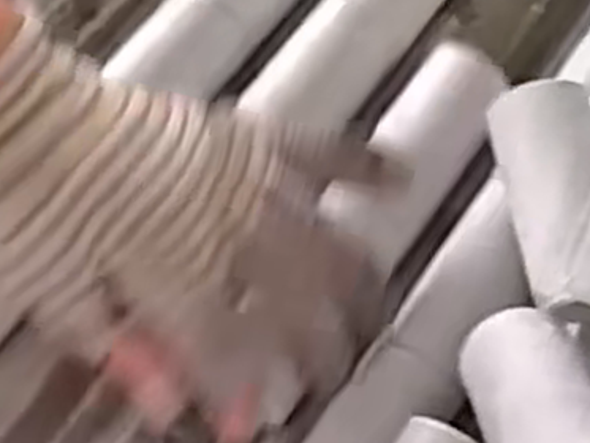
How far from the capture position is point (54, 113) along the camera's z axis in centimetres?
41.4

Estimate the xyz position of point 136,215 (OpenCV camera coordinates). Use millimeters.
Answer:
(-49, -2, 400)

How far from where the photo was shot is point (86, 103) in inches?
16.47

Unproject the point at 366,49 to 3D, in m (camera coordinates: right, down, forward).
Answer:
(0.028, -0.069, 0.498)

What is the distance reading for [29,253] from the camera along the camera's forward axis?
410mm

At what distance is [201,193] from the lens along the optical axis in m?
0.415

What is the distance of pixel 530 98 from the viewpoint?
1.466 feet

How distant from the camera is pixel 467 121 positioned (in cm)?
49.0

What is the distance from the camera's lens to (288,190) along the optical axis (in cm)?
43.5

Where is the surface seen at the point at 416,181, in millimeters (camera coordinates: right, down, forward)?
(46, -15, 473)

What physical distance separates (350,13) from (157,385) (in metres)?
0.172

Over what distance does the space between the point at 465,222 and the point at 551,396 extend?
0.112 metres

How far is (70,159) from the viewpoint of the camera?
411 mm

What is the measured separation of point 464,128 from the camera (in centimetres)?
48.9

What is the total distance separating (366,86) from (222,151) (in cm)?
9.5
